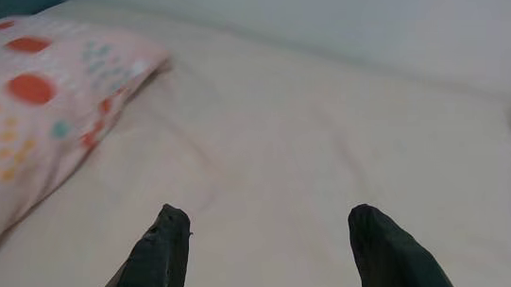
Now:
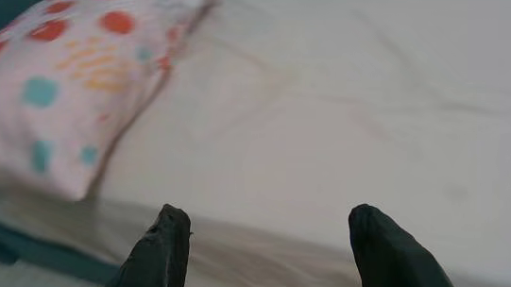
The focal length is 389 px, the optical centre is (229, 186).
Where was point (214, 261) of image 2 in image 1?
out of view
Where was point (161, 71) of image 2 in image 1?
[81, 149]
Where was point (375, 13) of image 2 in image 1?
[332, 114]
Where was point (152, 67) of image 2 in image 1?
[70, 145]
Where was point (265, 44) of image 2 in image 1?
[212, 130]
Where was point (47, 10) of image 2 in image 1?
out of view
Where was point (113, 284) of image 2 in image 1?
on the gripper
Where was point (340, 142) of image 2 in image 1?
[279, 279]
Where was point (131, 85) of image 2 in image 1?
[36, 169]
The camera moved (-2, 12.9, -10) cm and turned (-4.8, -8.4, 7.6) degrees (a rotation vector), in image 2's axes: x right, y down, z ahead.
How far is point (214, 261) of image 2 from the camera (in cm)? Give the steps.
Match in image 1: out of view, so can't triangulate
Depth ≈ 57.8 cm
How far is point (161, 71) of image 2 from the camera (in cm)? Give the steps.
Match in image 1: (81, 149)
Lens distortion: small
Corrected for the turn = (81, 149) rotated by (4.8, 8.4, -7.6) degrees = (137, 134)
Disparity in y = 134 - 71 = 63 px
Pixels from centre = 134 - 186 = -52 px
Depth = (focal length * move down - pixels from centre * move ahead) / disparity = (389 * 12.9 - (-52) * (-10)) / 63 = (5018.1 - 520) / 63 = 4498.1 / 63 = 71.4 cm
